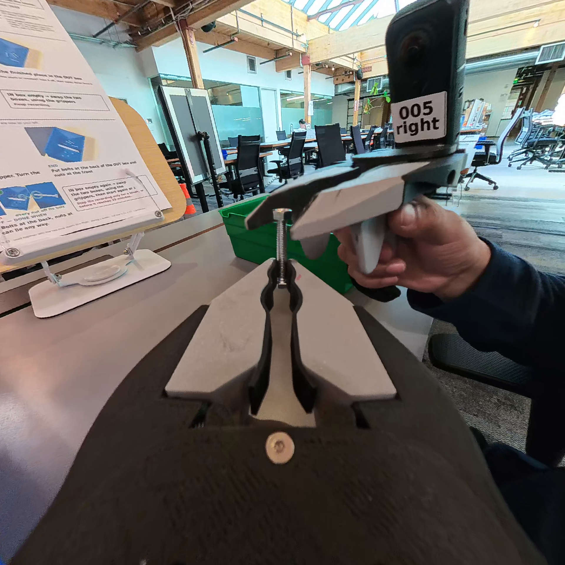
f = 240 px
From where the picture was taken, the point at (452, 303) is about 22.1 cm away.
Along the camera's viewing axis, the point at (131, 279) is 46.1 cm out.
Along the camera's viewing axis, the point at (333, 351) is 7.6 cm out.
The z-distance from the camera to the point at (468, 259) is 19.1 cm.
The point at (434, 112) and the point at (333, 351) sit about 19.4 cm from each other.
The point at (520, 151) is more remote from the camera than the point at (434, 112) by 431.1 cm.
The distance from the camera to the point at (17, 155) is 32.8 cm.
